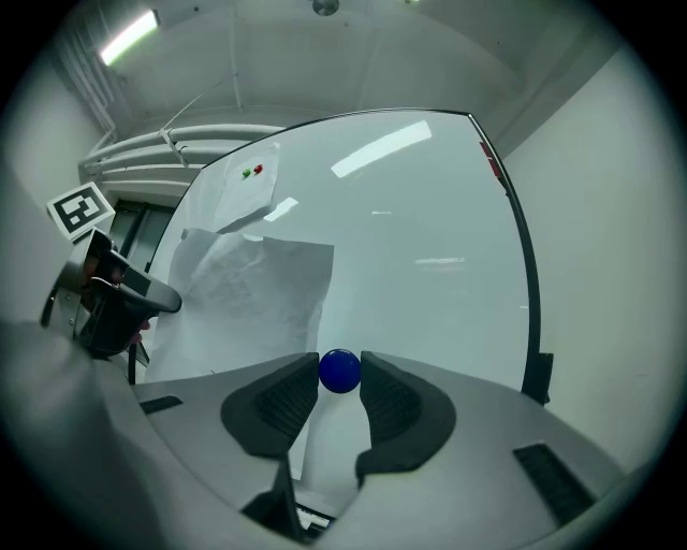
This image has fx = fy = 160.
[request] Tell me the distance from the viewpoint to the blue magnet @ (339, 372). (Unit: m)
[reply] About 0.101 m
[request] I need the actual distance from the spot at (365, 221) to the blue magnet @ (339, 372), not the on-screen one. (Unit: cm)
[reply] About 19.8 cm
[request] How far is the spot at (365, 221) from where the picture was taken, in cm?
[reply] About 23.2 cm
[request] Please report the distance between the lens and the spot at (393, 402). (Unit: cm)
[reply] About 6.7 cm
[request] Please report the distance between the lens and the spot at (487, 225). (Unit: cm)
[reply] About 18.2 cm
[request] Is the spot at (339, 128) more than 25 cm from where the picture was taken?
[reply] Yes
